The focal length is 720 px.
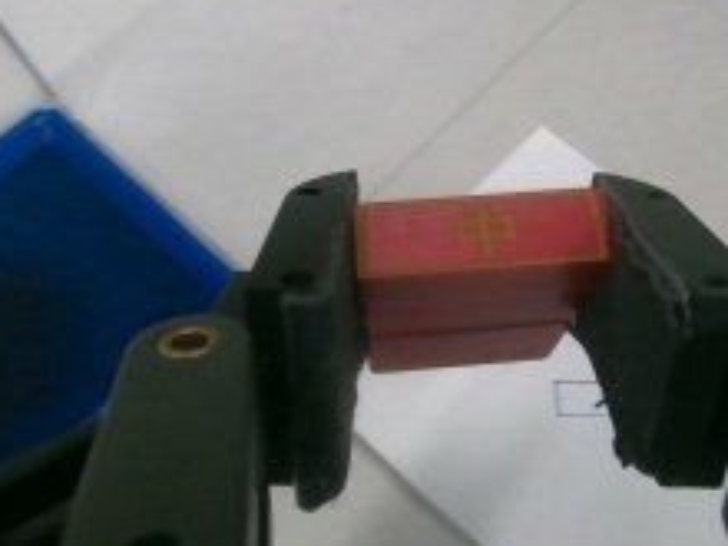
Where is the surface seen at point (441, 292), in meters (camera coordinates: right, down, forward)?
(0.011, 0.003, 0.103)

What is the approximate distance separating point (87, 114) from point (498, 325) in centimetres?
15.7

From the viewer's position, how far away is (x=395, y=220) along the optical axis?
10.2 cm

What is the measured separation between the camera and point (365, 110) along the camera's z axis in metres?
0.219

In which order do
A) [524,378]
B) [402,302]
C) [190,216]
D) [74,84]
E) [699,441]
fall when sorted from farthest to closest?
1. [74,84]
2. [190,216]
3. [524,378]
4. [402,302]
5. [699,441]

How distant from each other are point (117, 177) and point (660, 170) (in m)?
0.153

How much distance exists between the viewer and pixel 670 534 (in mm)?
164

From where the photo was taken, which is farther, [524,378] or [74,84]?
[74,84]

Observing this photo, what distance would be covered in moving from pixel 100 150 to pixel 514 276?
0.135 meters

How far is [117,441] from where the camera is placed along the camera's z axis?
0.211 feet

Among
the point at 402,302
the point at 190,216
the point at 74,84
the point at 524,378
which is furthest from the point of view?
the point at 74,84

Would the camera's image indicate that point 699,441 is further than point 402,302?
No

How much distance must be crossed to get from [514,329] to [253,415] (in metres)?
0.057

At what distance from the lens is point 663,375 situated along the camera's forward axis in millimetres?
82

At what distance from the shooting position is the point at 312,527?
167 millimetres

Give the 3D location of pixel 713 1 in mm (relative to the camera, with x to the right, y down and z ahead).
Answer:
(120, -93, 240)

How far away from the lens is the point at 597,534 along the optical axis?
0.164 metres

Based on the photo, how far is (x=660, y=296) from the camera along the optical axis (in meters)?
0.084

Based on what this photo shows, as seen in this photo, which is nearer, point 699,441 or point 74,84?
point 699,441

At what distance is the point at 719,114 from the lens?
219 millimetres

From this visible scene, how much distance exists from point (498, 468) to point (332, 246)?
10.2 cm

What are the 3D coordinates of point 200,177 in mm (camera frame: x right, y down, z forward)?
(-46, -27, 210)

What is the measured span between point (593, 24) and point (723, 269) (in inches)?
6.99
